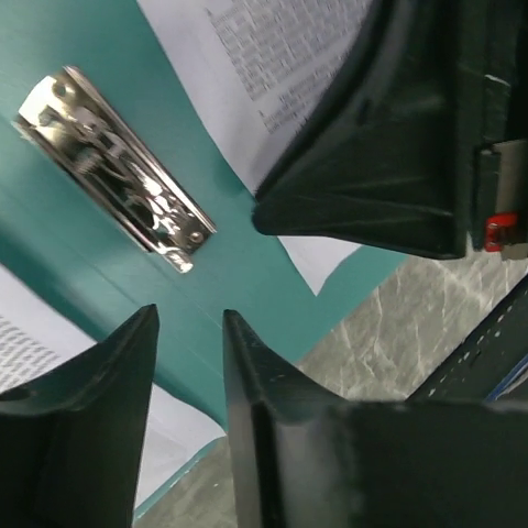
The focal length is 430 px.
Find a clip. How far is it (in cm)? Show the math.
Location: (119, 171)
Edges: (35, 87), (197, 249)
Apparent span = sqrt((197 - 35)^2 + (249 - 87)^2) = 229 px
Actual span ≈ 10.1 cm
Distance from the camera = focal length * actual span / apparent span = 430 * 10.1 / 229 = 19.0 cm
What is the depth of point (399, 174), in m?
0.14
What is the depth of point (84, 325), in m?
0.21
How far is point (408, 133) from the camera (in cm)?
12.5
